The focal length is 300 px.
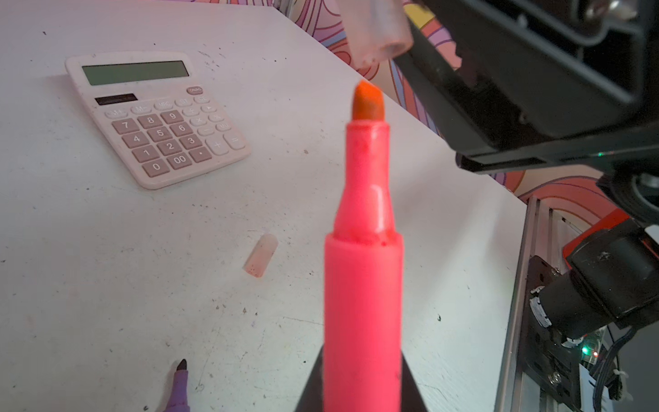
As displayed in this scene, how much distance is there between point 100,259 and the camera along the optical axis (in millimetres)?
244

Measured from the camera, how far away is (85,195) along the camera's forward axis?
27.1cm

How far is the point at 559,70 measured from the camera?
0.064 m

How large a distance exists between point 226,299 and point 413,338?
17.4cm

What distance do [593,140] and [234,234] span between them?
275 mm

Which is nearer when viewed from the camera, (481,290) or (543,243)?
(481,290)

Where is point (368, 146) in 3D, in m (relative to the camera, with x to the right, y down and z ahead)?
(0.007, -0.010, 0.053)

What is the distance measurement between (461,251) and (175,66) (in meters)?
0.416

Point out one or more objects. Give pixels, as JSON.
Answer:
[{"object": "hot pink pen", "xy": [363, 280]}]

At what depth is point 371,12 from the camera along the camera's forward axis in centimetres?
6.7

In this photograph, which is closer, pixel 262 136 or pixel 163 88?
pixel 163 88

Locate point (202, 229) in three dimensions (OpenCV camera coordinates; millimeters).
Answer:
(-112, 19, 288)

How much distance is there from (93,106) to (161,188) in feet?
0.306

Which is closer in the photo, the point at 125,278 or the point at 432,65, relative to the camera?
the point at 432,65

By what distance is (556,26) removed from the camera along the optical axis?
2.47 inches

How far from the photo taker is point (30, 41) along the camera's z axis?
1.175 feet

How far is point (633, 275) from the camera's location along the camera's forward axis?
265mm

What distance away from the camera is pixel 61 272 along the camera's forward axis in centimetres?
23.1
